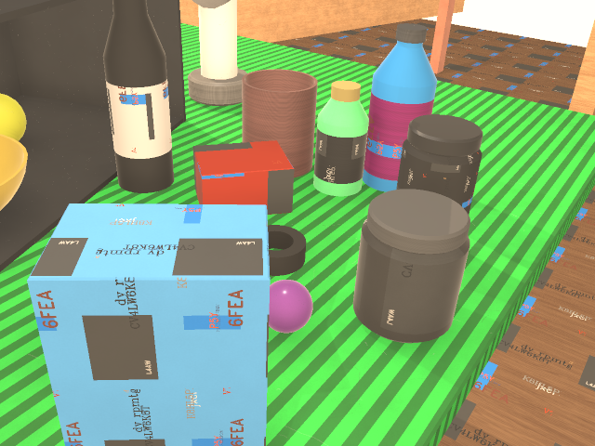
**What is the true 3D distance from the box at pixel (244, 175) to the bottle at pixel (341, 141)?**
Approx. 111 millimetres

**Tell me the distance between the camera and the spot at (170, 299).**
Approx. 240 millimetres

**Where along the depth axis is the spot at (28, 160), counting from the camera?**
Approx. 674 millimetres

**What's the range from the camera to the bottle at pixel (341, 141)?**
Approx. 613 millimetres

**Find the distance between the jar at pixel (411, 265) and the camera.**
Approx. 405 millimetres

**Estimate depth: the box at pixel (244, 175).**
Approx. 573 millimetres

